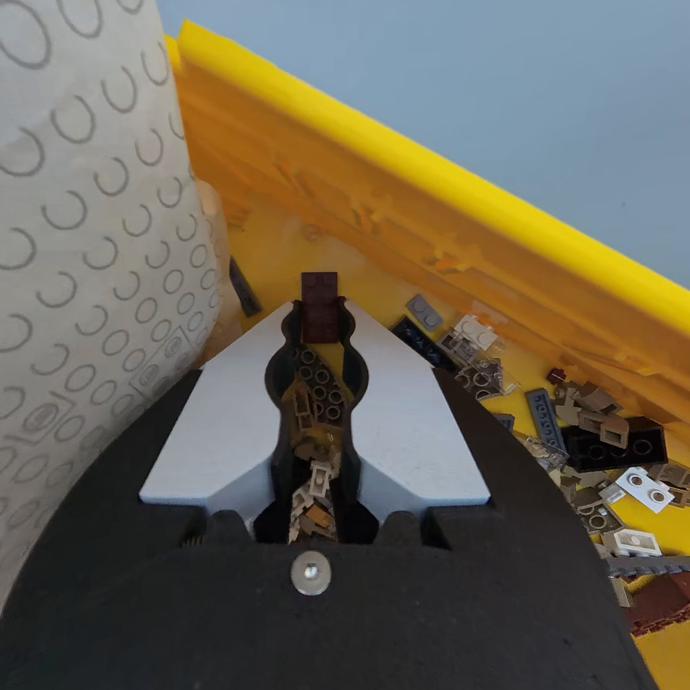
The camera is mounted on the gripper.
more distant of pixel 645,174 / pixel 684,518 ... Pixel 684,518
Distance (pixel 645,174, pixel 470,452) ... 0.142 m
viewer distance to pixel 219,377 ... 0.091 m
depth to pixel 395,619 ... 0.047 m
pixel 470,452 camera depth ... 0.075 m
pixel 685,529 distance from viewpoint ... 0.163 m
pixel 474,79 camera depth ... 0.138 m
